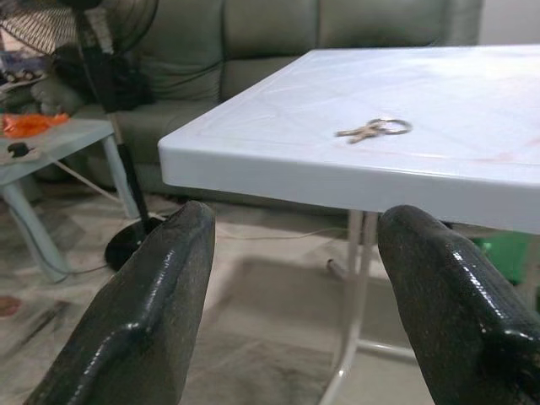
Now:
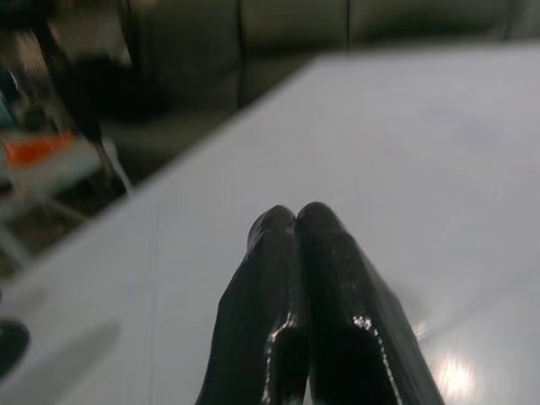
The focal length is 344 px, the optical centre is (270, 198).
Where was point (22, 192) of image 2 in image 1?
[35, 153]
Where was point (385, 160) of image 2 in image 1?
[380, 88]
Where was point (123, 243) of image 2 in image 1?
[247, 112]
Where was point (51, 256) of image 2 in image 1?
[206, 117]
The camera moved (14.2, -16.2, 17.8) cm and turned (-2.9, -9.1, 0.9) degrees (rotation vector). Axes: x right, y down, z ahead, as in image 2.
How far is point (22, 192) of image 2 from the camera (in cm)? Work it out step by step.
Same point in image 1: (35, 153)
Lens distortion: small
Without the rotation = (35, 153) rotated by (2.9, 9.1, -0.9) degrees = (106, 143)
Disparity in x = 106 - 22 = 84 px
Pixels from centre = 106 - 270 = -164 px
Depth = (focal length · move right - pixels from centre · move ahead) / disparity = (344 · 14.2 - (-164) · 17.8) / 84 = (4884.8 - (-2919.2)) / 84 = 7804 / 84 = 92.9 cm
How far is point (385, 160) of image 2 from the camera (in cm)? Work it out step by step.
Same point in image 1: (380, 88)
Lens distortion: small
Without the rotation = (380, 88) rotated by (2.9, 9.1, -0.9) degrees = (445, 58)
Disparity in y = 58 - 160 = -102 px
Pixels from centre = 58 - 198 = -140 px
Depth = (focal length · move down - pixels from centre · move ahead) / disparity = (344 · (-16.2) - (-140) · 17.8) / (-102) = (-5572.8 - (-2492)) / (-102) = -3080.8 / (-102) = 30.2 cm
